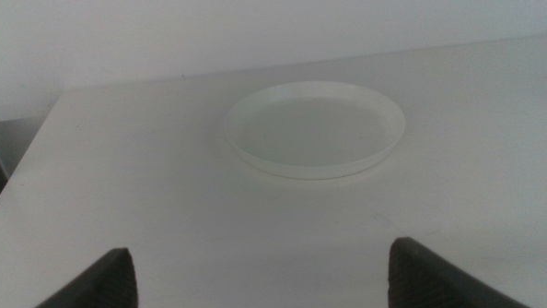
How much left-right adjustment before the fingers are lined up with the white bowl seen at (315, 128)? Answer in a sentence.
Laterally, the white bowl seen at (315, 128) lies away from the gripper tips by 2.6 inches right.
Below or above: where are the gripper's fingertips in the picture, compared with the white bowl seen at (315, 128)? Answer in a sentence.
The gripper's fingertips appear below the white bowl seen at (315, 128) in the picture.
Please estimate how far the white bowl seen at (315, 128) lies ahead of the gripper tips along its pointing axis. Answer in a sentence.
The fingertips would come level with the white bowl seen at (315, 128) after a forward move of 13.2 inches.
